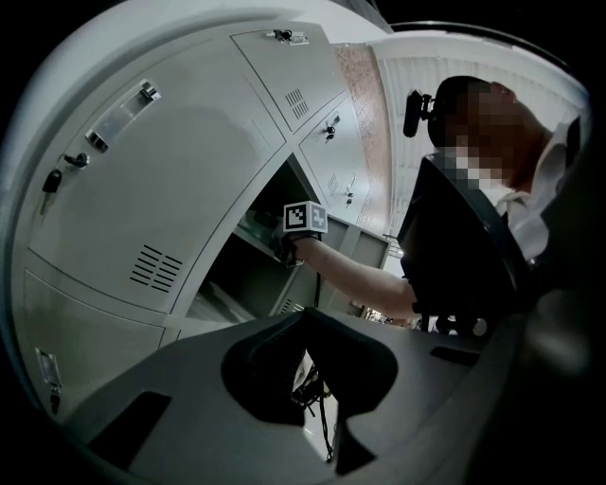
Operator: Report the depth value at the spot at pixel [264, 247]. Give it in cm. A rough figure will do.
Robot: 39 cm
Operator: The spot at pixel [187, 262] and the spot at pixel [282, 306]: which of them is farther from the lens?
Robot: The spot at pixel [282, 306]
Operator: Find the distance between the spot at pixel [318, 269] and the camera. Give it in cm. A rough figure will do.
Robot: 32 cm
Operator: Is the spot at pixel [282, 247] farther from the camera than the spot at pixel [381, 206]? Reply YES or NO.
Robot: NO
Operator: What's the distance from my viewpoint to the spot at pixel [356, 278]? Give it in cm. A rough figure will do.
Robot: 28 cm
